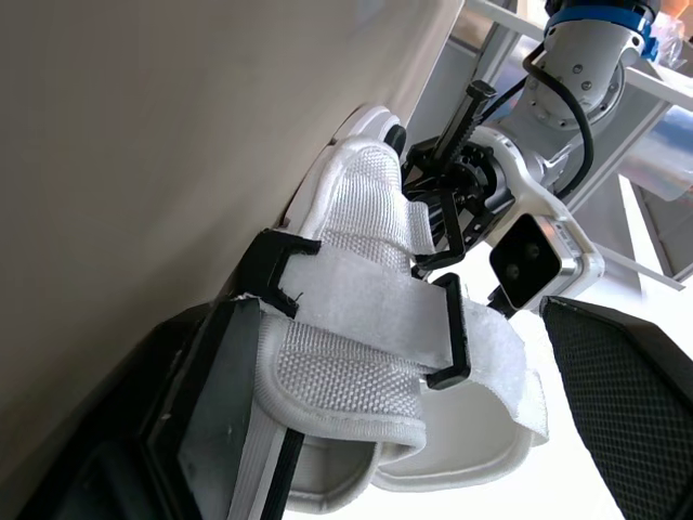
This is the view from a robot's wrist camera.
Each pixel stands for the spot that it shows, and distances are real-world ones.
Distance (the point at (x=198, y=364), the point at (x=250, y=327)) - 19 mm
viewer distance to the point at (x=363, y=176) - 143 mm
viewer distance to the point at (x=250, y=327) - 85 mm
